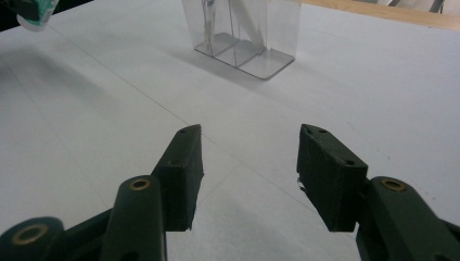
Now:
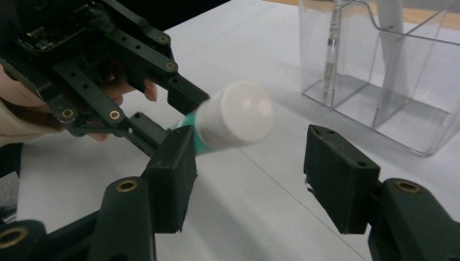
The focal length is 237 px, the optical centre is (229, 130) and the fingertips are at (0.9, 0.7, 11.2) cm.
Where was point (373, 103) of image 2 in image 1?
[240, 52]
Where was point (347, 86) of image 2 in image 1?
[224, 42]
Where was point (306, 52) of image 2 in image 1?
[190, 14]
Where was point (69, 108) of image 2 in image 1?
out of view
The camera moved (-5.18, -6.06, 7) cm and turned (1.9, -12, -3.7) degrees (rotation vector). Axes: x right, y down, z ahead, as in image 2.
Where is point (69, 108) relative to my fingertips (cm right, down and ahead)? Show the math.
Same point in image 1: out of view, so can't triangulate
Depth: about 12.1 cm
Right of the camera = (x - centre x) * depth / focal length = (69 - 229) * 12.1 / 237 = -8.2 cm
Down from the camera = (y - centre y) * depth / focal length = (108 - 130) * 12.1 / 237 = -1.1 cm
From the fingertips = (right, down, depth) - fingertips = (-8.2, -1.1, 12.1) - (0.9, 0.7, 11.2) = (-9.1, -1.8, 0.9) cm
Is that point where the fingertips would close? no
